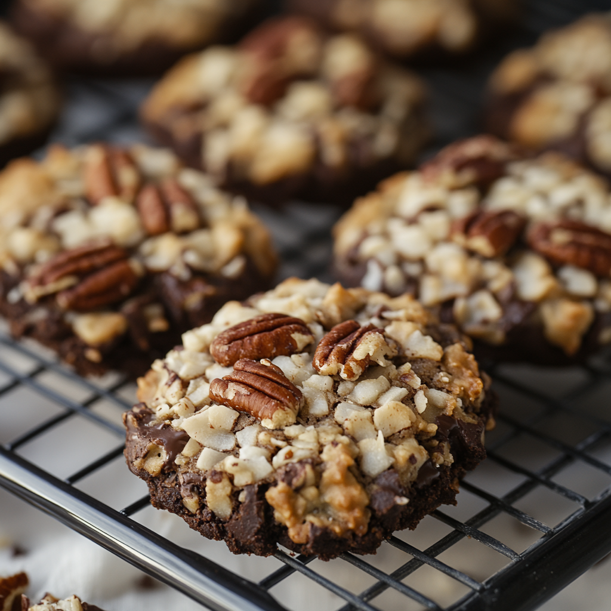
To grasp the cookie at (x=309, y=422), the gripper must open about 2.7 inches.
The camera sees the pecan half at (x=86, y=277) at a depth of 10.7 inches.
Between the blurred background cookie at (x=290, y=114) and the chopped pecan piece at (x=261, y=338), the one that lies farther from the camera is the blurred background cookie.
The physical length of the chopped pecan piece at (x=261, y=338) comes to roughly 0.8 inches.
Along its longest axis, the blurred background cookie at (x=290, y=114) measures 3.1 inches.
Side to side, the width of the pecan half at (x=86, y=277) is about 0.5 inches.
